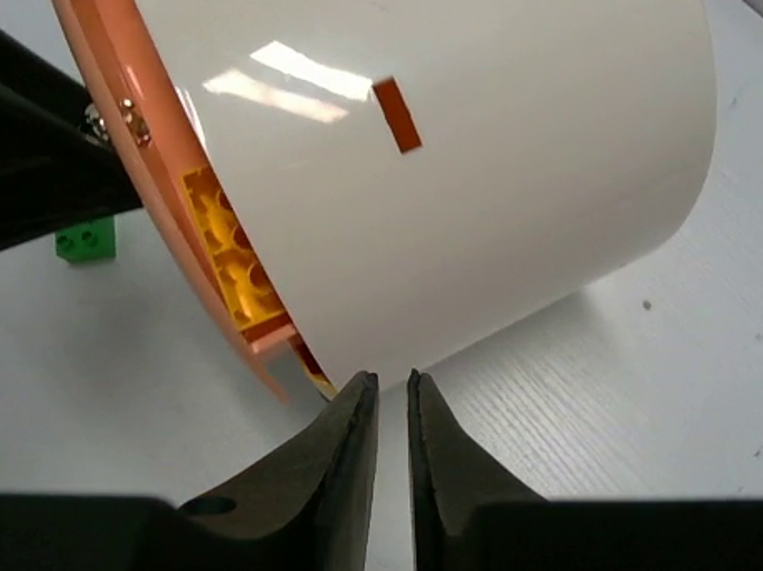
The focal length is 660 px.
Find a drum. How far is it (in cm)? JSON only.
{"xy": [437, 124], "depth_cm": 20.0}
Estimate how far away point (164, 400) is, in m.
0.421
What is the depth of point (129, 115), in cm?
18.8
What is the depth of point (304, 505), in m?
0.076
